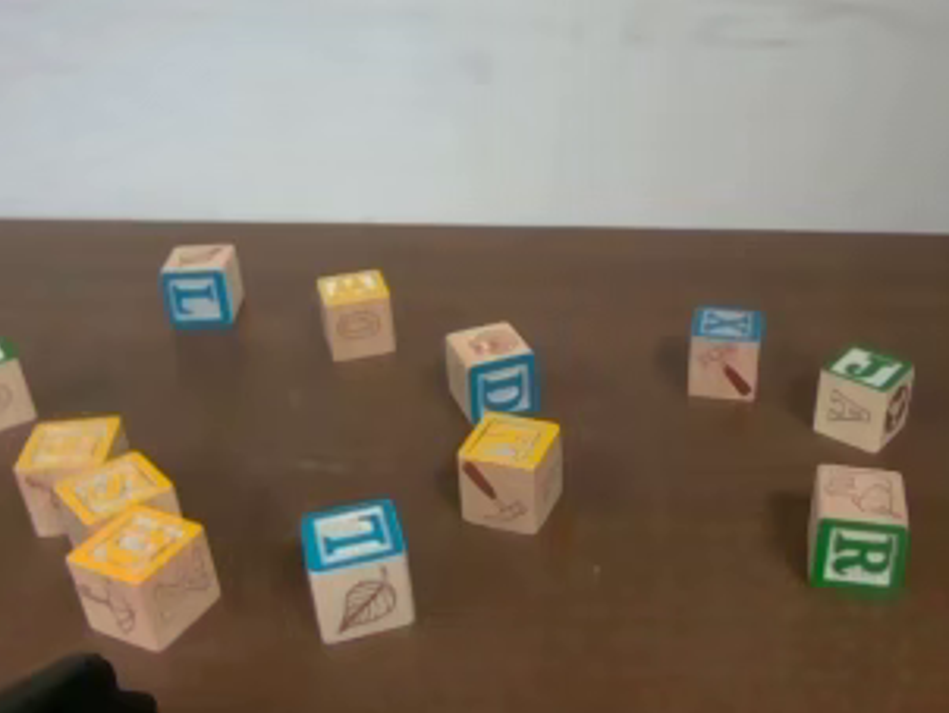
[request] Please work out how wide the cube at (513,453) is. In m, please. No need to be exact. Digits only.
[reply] 0.04
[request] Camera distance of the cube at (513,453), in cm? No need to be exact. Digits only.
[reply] 37
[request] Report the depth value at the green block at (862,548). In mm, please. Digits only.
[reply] 342
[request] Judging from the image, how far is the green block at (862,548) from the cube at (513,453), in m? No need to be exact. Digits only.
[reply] 0.13
